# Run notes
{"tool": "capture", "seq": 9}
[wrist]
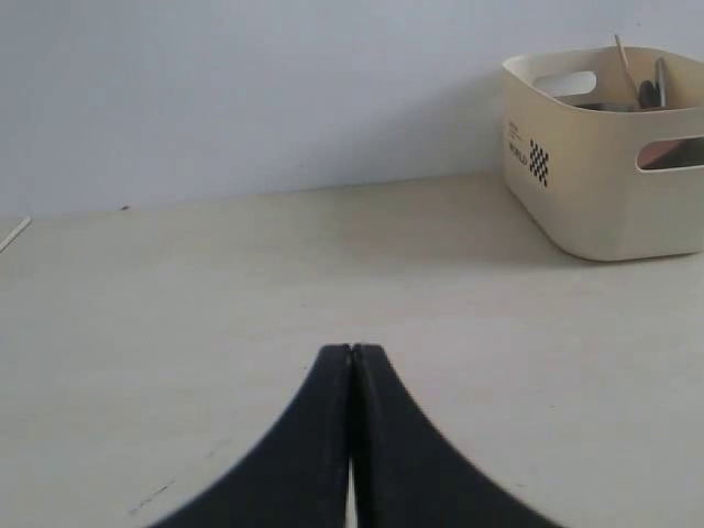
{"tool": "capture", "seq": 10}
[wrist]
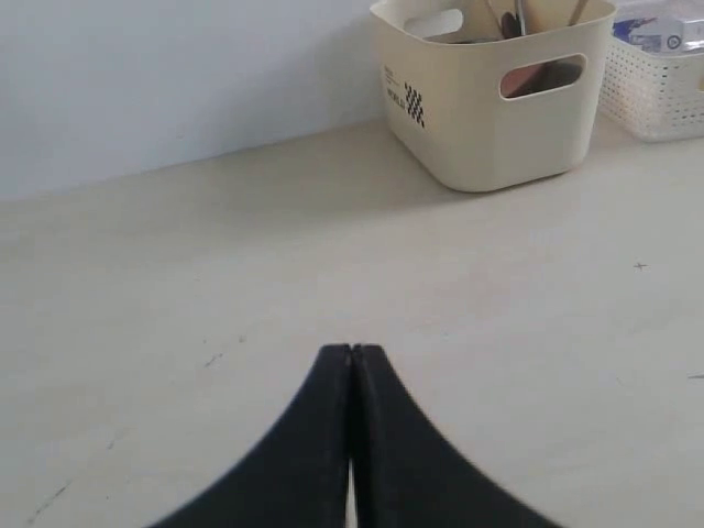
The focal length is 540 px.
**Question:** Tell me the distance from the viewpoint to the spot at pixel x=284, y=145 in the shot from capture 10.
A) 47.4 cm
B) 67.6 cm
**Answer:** B)

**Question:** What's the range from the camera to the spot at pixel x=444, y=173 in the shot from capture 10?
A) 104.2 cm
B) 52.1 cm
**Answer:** B)

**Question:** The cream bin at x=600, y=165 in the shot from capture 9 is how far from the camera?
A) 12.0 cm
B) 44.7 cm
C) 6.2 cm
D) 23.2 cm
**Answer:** B)

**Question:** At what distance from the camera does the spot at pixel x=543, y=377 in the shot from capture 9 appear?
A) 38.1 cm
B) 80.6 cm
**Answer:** A)

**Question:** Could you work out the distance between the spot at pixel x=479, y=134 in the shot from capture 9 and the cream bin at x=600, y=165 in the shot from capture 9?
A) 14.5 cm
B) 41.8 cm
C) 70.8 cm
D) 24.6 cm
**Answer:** D)

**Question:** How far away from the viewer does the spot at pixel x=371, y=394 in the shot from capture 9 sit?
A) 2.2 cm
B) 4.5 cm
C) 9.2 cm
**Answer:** C)

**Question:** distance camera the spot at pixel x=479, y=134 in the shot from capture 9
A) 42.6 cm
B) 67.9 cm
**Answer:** B)

